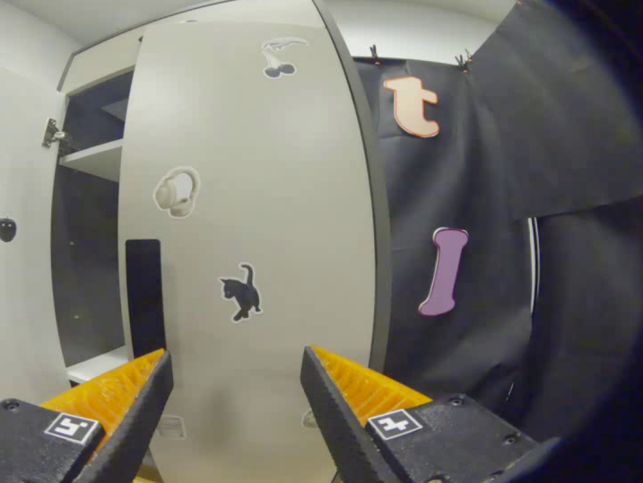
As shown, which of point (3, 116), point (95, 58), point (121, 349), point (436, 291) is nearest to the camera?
point (3, 116)

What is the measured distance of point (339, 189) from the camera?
1.006ft

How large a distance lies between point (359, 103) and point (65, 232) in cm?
51.3

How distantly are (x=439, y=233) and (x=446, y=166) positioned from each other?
0.239 metres

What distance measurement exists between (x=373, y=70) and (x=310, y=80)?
0.781m

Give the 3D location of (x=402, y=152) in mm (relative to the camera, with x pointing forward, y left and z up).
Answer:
(850, -272, 308)

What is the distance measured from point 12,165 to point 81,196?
0.598 ft

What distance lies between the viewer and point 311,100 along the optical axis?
0.305m

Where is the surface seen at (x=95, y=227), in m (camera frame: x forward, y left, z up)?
(0.428, 0.433, 0.032)

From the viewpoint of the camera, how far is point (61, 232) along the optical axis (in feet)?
1.074

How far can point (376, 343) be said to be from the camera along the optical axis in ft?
1.027

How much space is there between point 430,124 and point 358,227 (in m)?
0.762

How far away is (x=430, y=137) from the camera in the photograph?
2.775 ft

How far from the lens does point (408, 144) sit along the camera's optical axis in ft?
2.789

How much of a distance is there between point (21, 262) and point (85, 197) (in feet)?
0.707

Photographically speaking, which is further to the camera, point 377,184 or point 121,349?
point 121,349

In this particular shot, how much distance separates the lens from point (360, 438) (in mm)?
76

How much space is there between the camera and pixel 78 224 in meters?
0.375

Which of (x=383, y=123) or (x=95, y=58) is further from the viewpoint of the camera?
(x=383, y=123)

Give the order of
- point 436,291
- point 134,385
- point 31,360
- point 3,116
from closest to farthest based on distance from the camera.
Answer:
1. point 134,385
2. point 3,116
3. point 31,360
4. point 436,291

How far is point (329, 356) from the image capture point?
144mm

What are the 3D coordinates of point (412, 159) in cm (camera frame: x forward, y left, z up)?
(84.7, -30.1, 28.2)

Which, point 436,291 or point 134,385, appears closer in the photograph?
point 134,385
